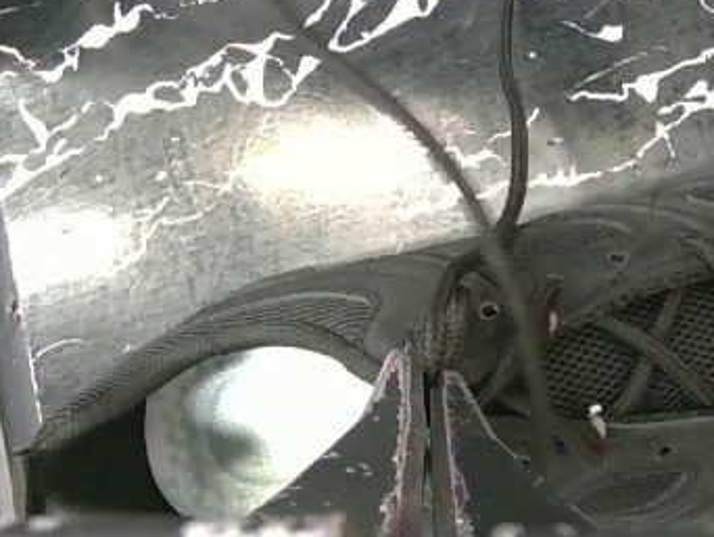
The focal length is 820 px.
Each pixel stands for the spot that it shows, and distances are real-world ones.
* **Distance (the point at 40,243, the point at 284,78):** 12.9 cm
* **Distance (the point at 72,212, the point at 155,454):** 13.3 cm
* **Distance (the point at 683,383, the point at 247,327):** 10.3 cm
